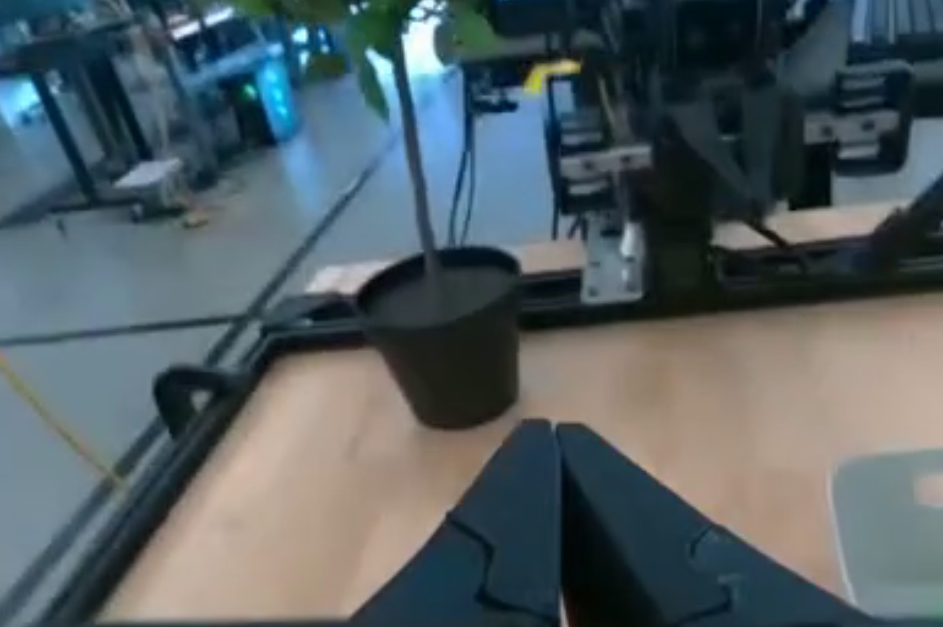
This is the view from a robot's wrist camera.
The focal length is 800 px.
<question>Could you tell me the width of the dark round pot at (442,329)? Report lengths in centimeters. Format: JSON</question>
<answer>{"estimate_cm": 10.0}</answer>
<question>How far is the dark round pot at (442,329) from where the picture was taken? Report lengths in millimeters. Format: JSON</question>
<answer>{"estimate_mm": 516}</answer>
